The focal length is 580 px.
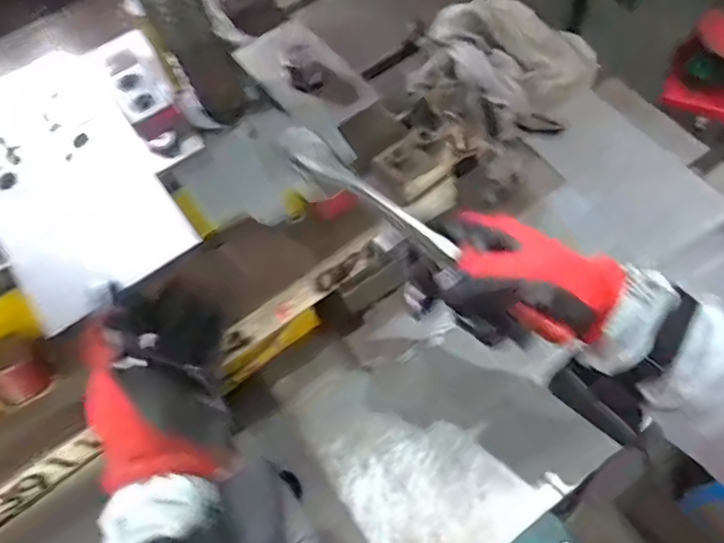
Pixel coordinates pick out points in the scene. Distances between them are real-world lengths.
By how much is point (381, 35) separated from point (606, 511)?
1098mm

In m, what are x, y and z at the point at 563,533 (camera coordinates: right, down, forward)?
(0.409, 0.530, 1.128)

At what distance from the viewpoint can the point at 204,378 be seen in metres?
0.412

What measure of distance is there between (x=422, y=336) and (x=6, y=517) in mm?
390

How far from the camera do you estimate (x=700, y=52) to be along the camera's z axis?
38.82 inches

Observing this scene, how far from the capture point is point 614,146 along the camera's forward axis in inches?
26.82

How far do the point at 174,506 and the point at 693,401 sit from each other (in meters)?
0.306

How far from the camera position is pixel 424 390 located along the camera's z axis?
0.578 m

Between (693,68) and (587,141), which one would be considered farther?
(693,68)

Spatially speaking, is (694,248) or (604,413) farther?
(694,248)

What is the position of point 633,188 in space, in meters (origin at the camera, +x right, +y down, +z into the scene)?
(0.317, -0.097, 0.657)

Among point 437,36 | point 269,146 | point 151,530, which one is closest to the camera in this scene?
point 151,530

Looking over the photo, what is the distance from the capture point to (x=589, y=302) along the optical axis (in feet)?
1.143

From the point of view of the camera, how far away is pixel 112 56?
1.818ft

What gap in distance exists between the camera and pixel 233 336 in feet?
1.680

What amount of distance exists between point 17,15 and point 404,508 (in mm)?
2100

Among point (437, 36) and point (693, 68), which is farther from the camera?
point (693, 68)

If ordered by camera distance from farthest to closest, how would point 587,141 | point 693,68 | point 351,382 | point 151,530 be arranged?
point 693,68
point 587,141
point 351,382
point 151,530

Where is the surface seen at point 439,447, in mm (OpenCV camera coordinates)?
(76, 173, 559)

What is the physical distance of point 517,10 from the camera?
74.2 cm

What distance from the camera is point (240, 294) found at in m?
0.538

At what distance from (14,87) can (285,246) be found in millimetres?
278

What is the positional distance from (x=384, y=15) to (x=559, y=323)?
683mm
